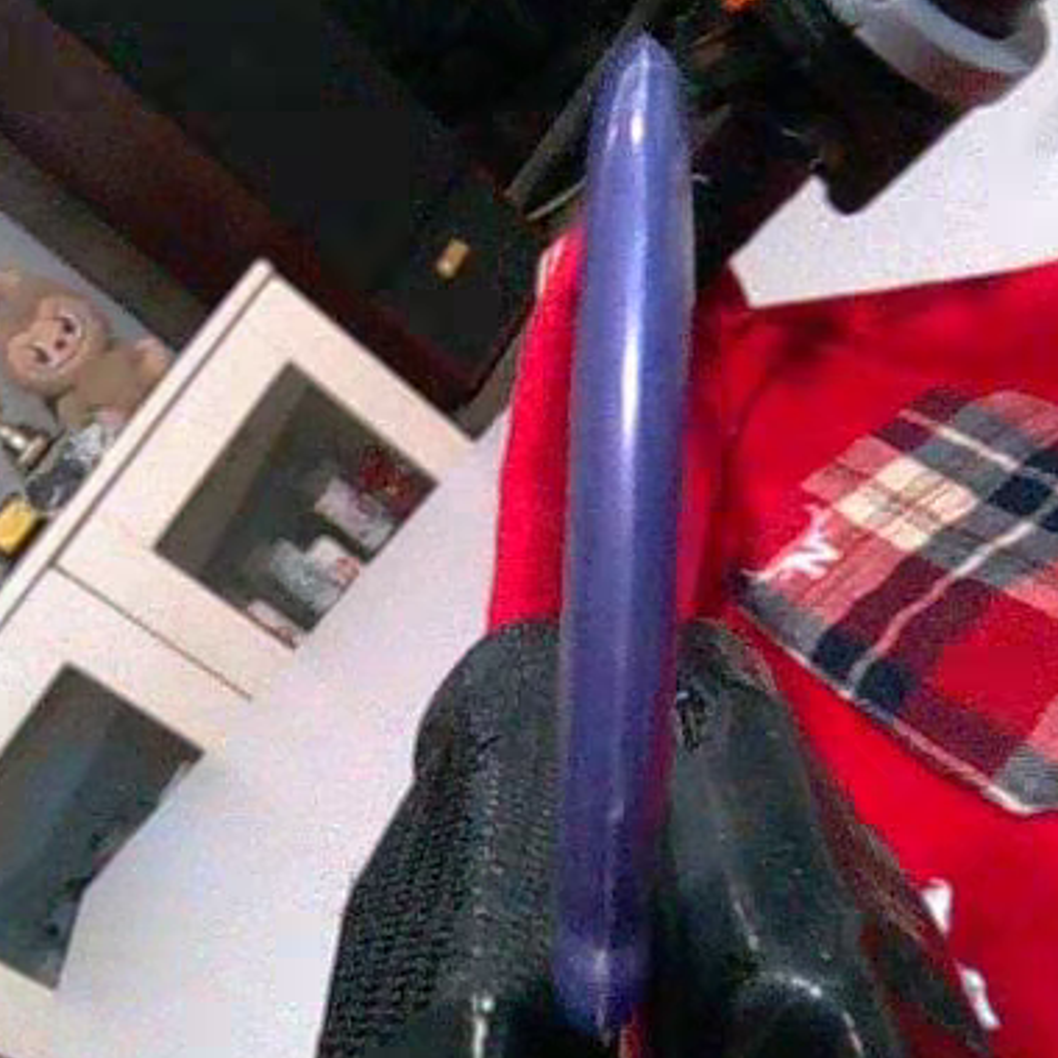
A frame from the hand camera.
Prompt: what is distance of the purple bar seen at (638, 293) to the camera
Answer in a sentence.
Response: From the viewpoint of this photo, the purple bar seen at (638, 293) is 2.2 in away.

